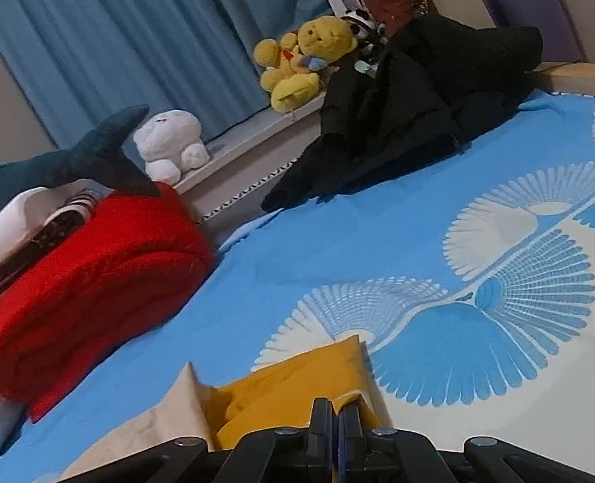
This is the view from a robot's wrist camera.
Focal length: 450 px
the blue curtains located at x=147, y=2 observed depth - 1732 millimeters.
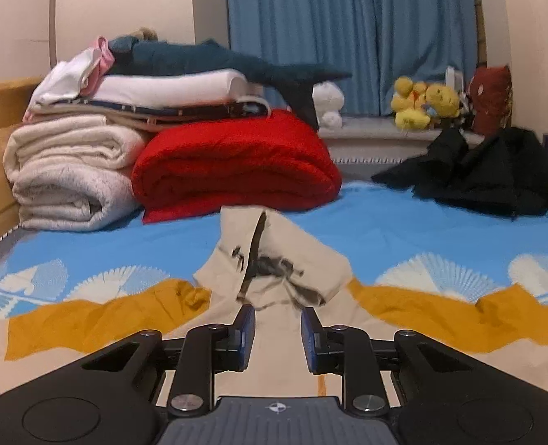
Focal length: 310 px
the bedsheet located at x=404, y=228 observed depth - 700 millimeters.
